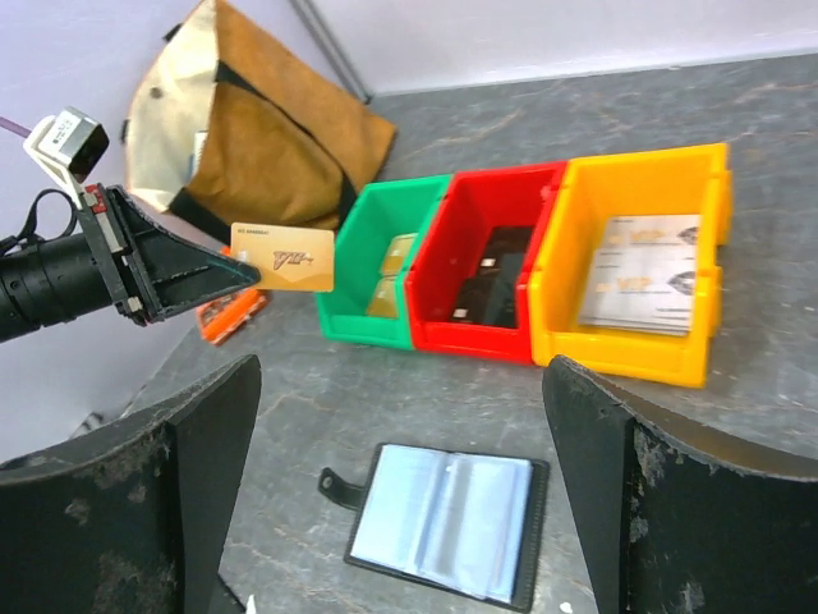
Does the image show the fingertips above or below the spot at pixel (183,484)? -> Above.
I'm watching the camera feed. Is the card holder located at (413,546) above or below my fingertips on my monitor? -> Below.
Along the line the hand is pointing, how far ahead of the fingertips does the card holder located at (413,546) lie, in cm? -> 2.1 cm.
